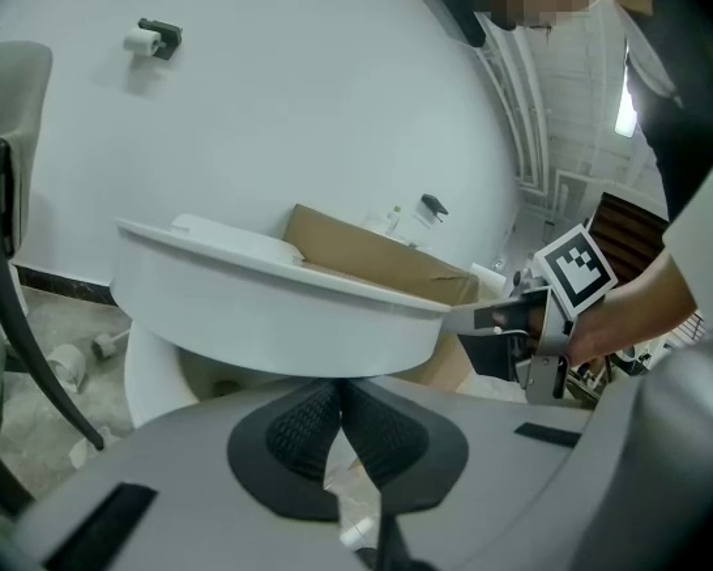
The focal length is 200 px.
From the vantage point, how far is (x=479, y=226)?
84.79 inches

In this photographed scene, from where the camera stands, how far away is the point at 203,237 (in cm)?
38.9

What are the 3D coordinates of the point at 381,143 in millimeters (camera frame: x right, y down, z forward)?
(153, -770, 928)

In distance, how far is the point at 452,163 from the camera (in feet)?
4.437

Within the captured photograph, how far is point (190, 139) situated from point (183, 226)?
411 mm

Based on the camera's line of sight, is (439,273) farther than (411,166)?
No

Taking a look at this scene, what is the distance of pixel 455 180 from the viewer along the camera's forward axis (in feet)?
4.810

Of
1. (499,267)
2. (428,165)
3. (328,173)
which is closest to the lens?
(328,173)

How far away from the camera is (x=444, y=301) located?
1.051 ft

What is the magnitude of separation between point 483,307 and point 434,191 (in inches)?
57.73

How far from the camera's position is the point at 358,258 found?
476 millimetres

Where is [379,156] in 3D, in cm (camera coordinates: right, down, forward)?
(13.7, -70.4, 96.0)

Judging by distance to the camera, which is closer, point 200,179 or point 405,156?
point 200,179

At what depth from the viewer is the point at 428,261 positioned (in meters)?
0.349

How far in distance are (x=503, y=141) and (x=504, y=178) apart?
0.509m

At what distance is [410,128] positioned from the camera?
38.76 inches

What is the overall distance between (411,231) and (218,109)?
133.6cm

